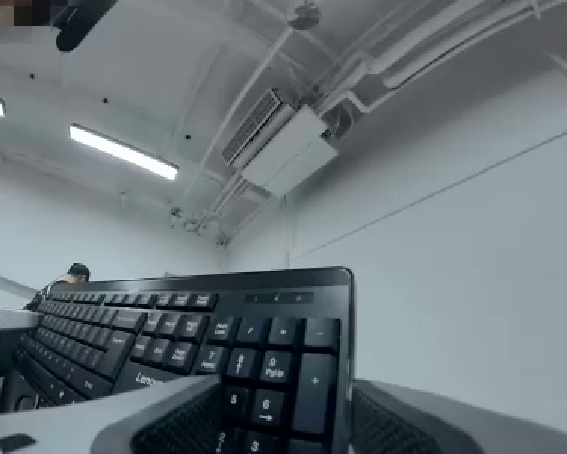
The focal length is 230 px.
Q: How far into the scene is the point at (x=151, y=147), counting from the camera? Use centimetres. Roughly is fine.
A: 260
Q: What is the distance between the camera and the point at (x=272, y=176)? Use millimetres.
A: 2194
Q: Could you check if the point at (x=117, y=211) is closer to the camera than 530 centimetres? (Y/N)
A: Y
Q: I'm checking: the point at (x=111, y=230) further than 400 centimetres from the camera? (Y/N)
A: N
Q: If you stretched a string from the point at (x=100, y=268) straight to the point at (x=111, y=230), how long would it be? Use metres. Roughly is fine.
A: 0.47
